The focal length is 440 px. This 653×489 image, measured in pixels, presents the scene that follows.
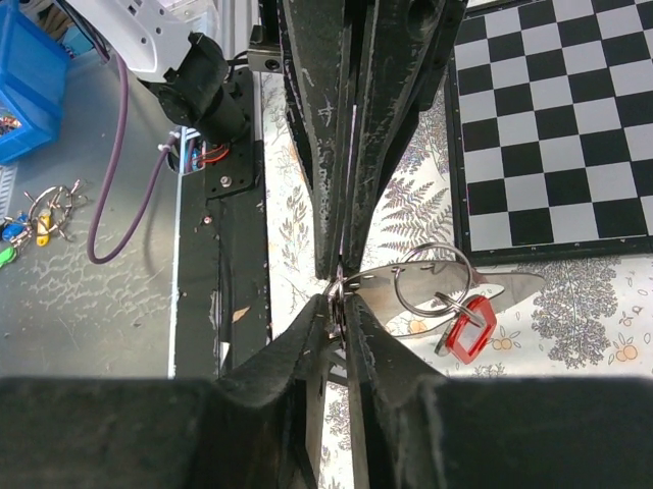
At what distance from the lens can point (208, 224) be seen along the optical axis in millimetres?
558

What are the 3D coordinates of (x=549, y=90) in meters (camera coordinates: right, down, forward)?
(0.225, -0.156, 0.437)

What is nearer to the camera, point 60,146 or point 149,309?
point 149,309

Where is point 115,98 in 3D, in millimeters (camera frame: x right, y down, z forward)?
(-343, -239, 726)

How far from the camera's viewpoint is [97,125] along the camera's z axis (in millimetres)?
719

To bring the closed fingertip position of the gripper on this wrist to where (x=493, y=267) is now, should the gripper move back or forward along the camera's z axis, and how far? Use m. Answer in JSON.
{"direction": "forward", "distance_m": 0.260}

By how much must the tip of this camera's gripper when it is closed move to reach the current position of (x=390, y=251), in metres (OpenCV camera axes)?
(0.064, -0.013, 0.312)

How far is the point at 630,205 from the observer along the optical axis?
0.373m

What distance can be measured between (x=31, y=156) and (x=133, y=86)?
8.59 inches

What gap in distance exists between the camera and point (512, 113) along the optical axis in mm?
443

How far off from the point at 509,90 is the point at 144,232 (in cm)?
47.9

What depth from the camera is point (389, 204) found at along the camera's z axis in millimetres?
481

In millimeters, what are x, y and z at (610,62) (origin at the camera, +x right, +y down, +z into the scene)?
(280, -179, 424)

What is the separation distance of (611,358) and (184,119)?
19.37 inches

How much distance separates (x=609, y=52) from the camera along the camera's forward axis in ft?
1.404

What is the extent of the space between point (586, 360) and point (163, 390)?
0.411 meters

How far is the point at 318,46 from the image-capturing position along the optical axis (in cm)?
12.3

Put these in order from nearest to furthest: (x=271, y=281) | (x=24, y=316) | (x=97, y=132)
(x=271, y=281), (x=24, y=316), (x=97, y=132)

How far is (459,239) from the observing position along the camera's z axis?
418 millimetres

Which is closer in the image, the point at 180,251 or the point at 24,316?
the point at 180,251

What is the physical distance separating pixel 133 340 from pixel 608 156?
21.65 inches

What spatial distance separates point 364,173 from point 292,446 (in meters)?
0.085

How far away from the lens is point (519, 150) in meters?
0.426

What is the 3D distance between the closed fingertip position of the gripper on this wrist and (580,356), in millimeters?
311

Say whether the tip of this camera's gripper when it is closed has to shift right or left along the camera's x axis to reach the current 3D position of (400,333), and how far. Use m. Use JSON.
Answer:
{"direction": "right", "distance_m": 0.068}

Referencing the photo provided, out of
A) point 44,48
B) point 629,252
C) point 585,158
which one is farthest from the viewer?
point 44,48

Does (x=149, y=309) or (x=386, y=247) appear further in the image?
(x=149, y=309)
